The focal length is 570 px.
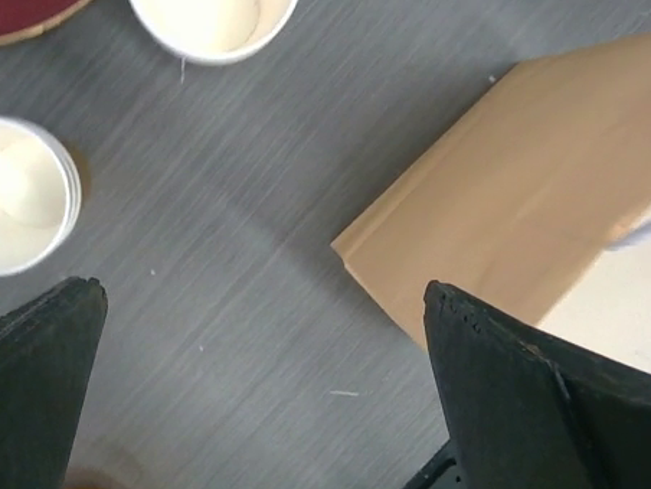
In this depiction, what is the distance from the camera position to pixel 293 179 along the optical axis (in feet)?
1.443

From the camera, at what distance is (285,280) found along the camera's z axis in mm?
454

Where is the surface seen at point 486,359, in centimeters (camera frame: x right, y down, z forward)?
(3.0, 2.2, 11.2)

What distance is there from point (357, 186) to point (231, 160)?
102 millimetres

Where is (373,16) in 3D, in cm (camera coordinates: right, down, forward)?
(3.6, -17.3, 42.7)

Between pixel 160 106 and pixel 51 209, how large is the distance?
0.110 m

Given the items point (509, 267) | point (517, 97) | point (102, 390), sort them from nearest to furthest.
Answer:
1. point (509, 267)
2. point (517, 97)
3. point (102, 390)

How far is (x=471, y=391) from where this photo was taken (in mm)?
119

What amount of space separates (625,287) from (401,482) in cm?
37.0

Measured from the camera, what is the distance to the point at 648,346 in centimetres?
19.6

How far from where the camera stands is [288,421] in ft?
1.568

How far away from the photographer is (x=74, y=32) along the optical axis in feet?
1.280

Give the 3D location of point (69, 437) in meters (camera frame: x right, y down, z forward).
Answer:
(-0.058, 0.043, 0.124)

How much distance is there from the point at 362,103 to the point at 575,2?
187mm

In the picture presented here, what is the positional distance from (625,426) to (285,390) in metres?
0.419

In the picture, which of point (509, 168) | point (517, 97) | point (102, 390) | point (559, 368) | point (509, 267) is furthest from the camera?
point (102, 390)

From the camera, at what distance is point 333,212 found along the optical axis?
1.478ft

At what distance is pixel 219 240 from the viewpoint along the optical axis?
438mm

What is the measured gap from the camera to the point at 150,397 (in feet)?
1.484

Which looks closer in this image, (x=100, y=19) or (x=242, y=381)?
(x=100, y=19)

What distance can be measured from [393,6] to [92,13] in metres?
0.225

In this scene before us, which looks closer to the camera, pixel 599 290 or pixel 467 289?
pixel 599 290
